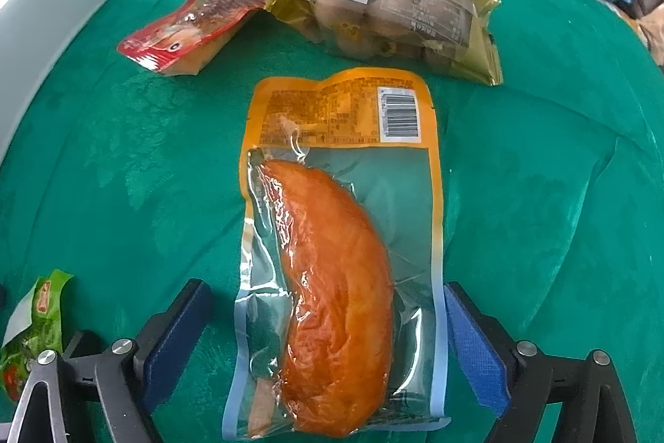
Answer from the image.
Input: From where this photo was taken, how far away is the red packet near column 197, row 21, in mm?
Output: Close to 133 mm.
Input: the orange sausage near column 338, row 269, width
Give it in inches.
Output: I'd say 1.3 in.
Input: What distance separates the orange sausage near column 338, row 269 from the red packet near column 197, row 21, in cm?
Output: 14.5 cm
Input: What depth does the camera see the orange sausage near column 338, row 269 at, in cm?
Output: The depth is 9.6 cm.
